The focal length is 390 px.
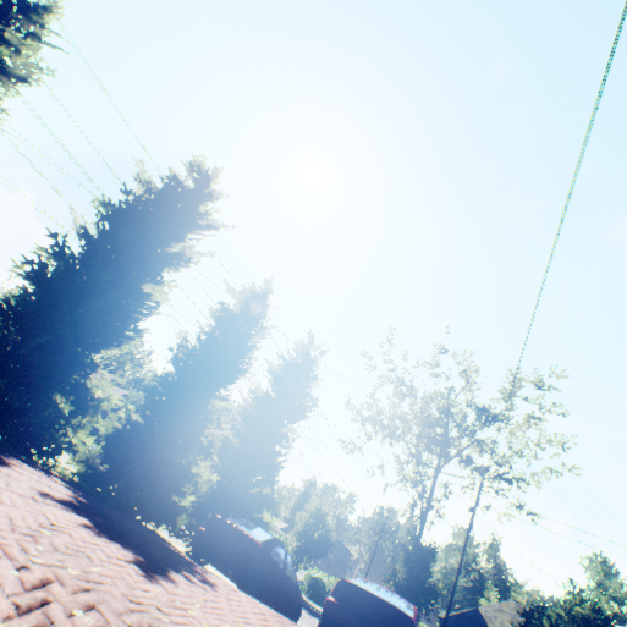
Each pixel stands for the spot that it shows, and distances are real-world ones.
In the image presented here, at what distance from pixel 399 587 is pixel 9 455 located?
25.1 m

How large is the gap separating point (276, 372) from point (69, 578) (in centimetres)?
1730

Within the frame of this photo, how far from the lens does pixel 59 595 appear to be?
2.77 metres

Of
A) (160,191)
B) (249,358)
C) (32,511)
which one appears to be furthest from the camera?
(249,358)

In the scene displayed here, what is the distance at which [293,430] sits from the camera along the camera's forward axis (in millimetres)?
20785

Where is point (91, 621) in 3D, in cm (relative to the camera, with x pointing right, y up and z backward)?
(-155, -215, -266)

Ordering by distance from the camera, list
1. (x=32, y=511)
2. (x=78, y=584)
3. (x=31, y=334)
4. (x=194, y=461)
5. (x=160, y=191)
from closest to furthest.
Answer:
1. (x=78, y=584)
2. (x=32, y=511)
3. (x=31, y=334)
4. (x=160, y=191)
5. (x=194, y=461)

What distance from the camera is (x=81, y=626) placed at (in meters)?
2.54

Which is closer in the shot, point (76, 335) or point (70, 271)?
point (76, 335)

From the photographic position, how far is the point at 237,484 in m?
18.0

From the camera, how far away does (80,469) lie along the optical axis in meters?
12.8

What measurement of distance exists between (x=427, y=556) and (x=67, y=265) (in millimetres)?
26670

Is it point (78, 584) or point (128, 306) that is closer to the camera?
point (78, 584)

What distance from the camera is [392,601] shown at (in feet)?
25.8

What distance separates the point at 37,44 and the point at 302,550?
31.0 meters

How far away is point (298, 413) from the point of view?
20.2 meters

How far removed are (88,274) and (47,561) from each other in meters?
9.67

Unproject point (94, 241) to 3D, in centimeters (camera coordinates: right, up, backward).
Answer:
(-627, 204, -1138)

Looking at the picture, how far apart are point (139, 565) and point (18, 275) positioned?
877 centimetres

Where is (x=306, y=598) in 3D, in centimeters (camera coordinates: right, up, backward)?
(-51, -2053, -2737)

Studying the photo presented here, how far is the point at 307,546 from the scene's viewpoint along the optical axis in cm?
2868

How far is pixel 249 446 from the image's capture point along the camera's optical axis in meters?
18.8

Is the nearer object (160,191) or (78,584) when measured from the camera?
(78,584)
